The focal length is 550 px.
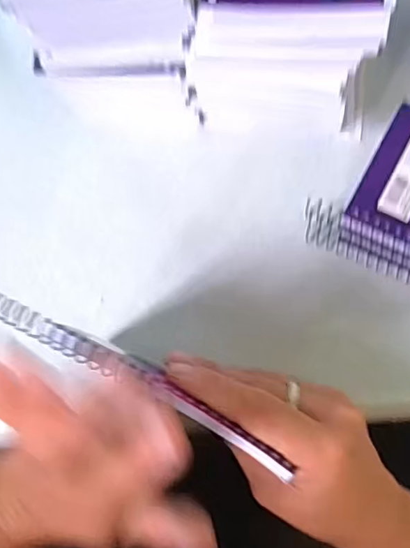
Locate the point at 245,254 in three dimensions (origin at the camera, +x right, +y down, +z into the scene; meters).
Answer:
(0.025, -0.010, 0.341)

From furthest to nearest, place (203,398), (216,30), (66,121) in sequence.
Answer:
(66,121)
(216,30)
(203,398)

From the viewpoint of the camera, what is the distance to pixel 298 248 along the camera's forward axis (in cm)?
33.6

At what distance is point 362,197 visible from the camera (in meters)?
0.314

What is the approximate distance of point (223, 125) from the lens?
1.203 feet

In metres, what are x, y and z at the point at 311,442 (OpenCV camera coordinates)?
(0.045, 0.072, 0.226)

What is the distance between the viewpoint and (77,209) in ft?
1.217

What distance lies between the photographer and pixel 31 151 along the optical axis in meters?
0.388

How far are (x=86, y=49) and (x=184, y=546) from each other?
25.4cm

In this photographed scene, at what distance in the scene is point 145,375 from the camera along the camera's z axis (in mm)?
245

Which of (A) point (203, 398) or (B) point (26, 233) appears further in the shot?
(B) point (26, 233)

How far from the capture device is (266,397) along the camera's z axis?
0.236 m

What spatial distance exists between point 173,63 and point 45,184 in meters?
0.119

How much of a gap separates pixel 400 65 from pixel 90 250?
229mm

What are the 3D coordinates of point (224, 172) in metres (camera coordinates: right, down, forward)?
(0.013, -0.061, 0.357)

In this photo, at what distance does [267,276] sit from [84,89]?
0.583ft

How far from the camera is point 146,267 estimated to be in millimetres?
348

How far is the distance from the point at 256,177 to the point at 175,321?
102 millimetres

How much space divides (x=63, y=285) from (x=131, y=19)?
0.151 m

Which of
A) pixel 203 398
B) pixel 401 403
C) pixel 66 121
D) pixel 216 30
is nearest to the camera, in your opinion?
pixel 203 398

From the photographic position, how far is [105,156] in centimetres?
37.9

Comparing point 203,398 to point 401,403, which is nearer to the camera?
point 203,398

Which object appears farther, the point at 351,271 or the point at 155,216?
the point at 155,216
